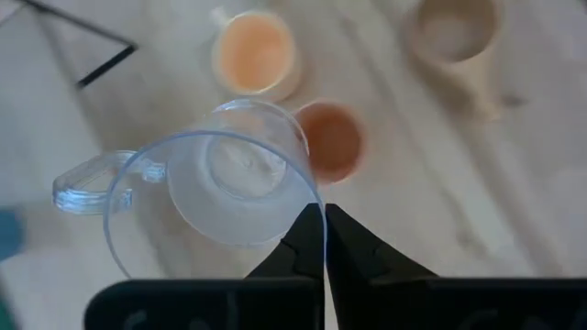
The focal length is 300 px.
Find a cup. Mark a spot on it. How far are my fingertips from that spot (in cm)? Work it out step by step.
Where the fingertips would meet: pixel (323, 219), depth ≈ 11.0 cm
Cup: pixel (255, 55), depth ≈ 39.1 cm
Forward = object depth − fingertip depth = 39.1 − 11.0 = 28.1 cm
Right of the fingertips ≈ -6.4 cm
Down from the fingertips ≈ -16.7 cm
Straight-line distance = √(forward² + right² + down²) = √(28.1² + (-6.4)² + (-16.7)²) = 33.3 cm
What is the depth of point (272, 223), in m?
0.145
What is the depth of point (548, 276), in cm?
34.9
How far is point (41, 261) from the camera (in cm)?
31.6
